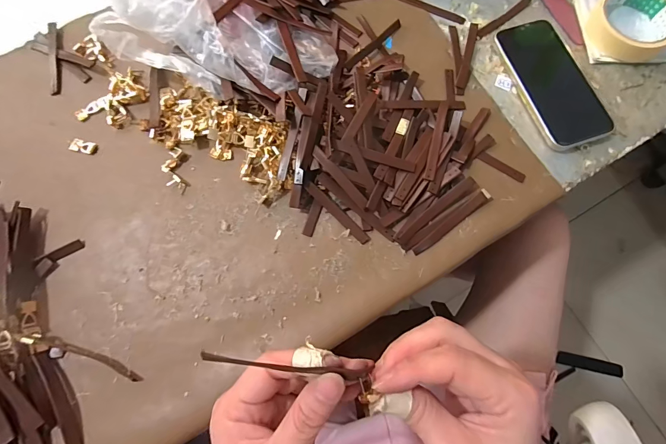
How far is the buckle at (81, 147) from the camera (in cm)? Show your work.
Opposite edges: (69, 143), (97, 150)
Physical size ≈ 3.0 cm
Size in the image = √((97 − 69)² + (150 − 143)²) = 29 px
Focal length ≈ 350 px
Distance = focal length × physical size / size in the image = 350 × 3.0 / 29 = 36.2 cm
